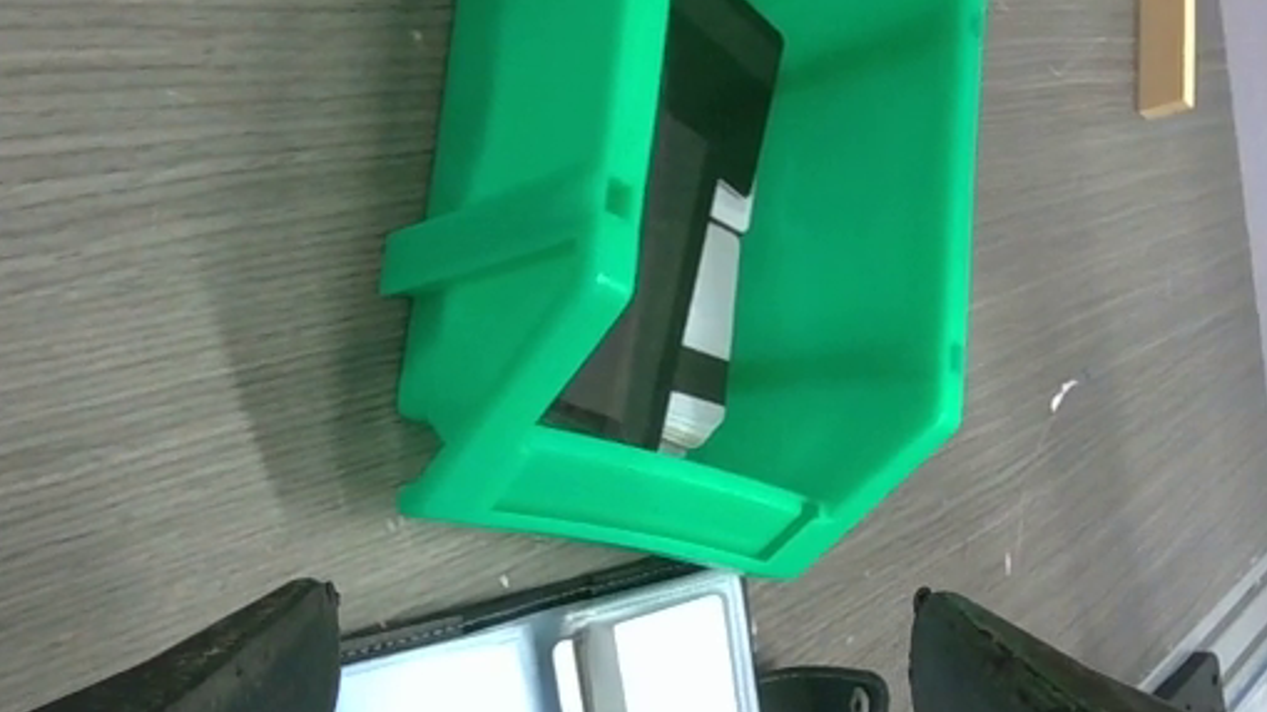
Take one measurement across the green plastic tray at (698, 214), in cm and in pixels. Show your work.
Real size ≈ 13.5 cm
Edge pixels: (429, 199), (968, 231)
Size in the image = √((968 - 429)² + (231 - 199)²) = 540 px
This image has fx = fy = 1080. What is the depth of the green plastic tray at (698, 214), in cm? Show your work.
Distance = focal length × real size / size in the image = 1080 × 13.5 / 540 = 27.0 cm
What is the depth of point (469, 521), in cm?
22.1
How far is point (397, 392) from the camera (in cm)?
24.5
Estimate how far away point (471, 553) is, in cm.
25.9
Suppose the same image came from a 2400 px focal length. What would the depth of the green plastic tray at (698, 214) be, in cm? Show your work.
Distance = focal length × real size / size in the image = 2400 × 13.5 / 540 = 60.0 cm
